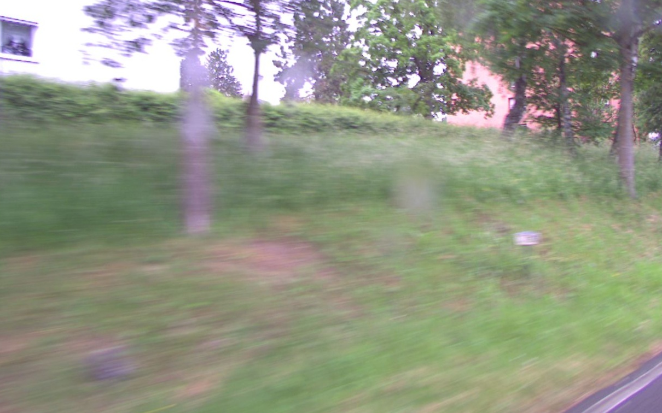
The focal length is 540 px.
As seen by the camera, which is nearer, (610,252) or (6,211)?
(6,211)

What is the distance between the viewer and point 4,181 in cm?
518

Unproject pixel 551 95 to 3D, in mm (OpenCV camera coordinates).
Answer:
(7028, -3402, 16886)

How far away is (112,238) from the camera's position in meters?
5.07

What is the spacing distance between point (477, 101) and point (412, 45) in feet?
21.1

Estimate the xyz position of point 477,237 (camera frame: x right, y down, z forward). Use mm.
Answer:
(2018, 398, 7465)

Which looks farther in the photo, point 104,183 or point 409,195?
point 409,195

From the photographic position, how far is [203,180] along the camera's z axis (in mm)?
5381

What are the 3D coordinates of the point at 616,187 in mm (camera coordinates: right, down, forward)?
(6012, -385, 11314)

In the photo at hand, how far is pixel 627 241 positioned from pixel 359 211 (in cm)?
487

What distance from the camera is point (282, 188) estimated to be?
275 inches

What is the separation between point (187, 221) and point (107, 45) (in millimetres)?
5102

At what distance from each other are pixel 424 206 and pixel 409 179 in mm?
458

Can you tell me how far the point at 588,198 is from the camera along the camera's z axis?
10.8 meters

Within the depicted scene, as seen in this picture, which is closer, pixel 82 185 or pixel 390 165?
pixel 82 185

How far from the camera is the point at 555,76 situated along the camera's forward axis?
1738 centimetres

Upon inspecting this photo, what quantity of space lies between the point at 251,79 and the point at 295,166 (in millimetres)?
2222

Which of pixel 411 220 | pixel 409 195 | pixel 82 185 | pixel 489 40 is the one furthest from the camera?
pixel 489 40

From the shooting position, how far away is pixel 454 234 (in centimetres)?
735

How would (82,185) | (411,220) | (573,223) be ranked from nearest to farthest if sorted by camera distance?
(82,185), (411,220), (573,223)

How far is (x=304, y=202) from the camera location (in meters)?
6.92

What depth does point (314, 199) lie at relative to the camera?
7052 millimetres

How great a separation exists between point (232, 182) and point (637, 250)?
6.67 meters
